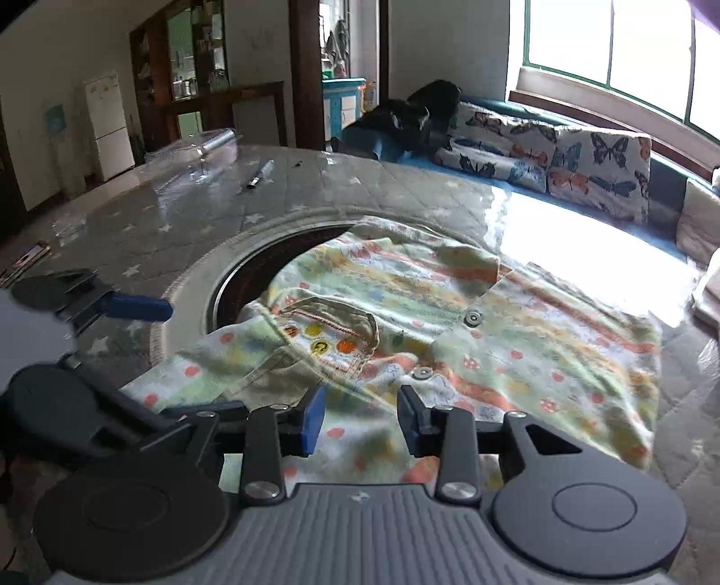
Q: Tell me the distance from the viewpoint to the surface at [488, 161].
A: About 142.9 cm from the camera.
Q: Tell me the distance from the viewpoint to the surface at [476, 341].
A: About 22.7 cm from the camera.
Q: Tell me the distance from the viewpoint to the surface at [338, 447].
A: About 15.1 cm from the camera.
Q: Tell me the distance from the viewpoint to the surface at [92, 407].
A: About 10.0 cm from the camera.
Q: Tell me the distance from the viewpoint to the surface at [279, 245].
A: About 34.4 cm from the camera.
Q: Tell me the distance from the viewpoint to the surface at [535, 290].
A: About 26.4 cm from the camera.
